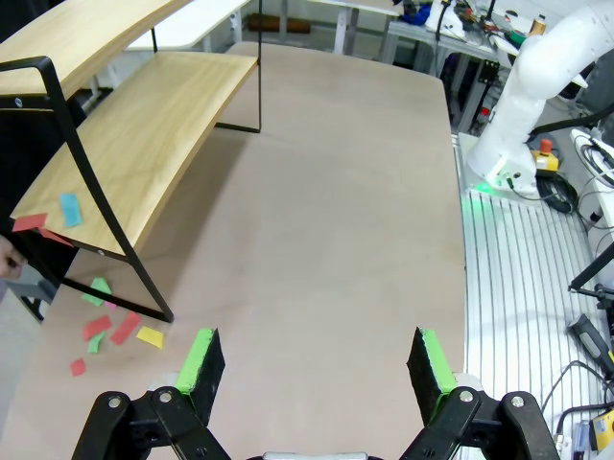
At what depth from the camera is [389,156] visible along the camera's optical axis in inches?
25.43

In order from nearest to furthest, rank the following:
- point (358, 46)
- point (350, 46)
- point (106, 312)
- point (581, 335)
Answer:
point (106, 312) < point (581, 335) < point (350, 46) < point (358, 46)

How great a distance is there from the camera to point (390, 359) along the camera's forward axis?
0.422 metres

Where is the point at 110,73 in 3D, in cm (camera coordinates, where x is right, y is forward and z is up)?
(-120.2, 168.4, 97.7)

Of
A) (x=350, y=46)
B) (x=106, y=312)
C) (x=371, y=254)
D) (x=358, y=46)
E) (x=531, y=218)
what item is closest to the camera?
(x=106, y=312)

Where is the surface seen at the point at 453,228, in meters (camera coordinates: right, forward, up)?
(0.240, 0.557, 0.013)

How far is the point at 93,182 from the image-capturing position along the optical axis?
0.213 m

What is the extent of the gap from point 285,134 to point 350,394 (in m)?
0.480

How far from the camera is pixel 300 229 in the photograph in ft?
1.733

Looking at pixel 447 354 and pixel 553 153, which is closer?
pixel 447 354

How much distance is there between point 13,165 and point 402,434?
2.292ft

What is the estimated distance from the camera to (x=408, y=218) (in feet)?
1.839

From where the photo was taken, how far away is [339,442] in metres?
0.357

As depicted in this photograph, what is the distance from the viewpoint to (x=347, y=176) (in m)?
0.603

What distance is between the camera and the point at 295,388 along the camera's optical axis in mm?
392

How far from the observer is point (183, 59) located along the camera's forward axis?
1.681ft

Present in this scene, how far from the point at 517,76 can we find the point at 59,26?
80.6 cm

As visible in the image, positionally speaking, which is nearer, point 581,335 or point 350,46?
point 581,335

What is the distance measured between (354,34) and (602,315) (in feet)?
8.560

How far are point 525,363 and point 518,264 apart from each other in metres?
0.239

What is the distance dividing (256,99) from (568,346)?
0.883 meters

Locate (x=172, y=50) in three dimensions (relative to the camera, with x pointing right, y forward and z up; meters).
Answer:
(-0.425, 0.899, 0.568)

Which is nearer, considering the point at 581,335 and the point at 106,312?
the point at 106,312
